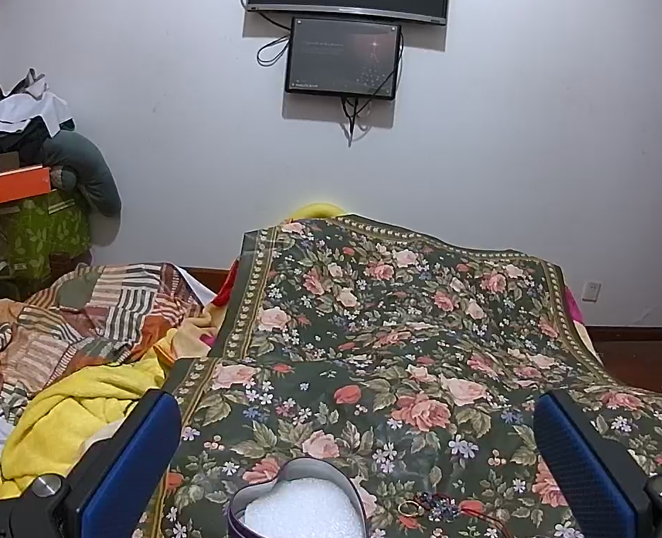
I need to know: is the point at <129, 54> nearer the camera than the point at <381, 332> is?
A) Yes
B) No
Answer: B)
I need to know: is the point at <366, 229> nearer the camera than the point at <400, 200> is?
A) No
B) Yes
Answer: B)
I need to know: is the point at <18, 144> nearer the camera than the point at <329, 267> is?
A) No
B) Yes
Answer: A)
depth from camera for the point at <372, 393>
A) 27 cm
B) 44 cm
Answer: B)
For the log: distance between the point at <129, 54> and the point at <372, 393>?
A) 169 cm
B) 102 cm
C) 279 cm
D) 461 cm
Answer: A)
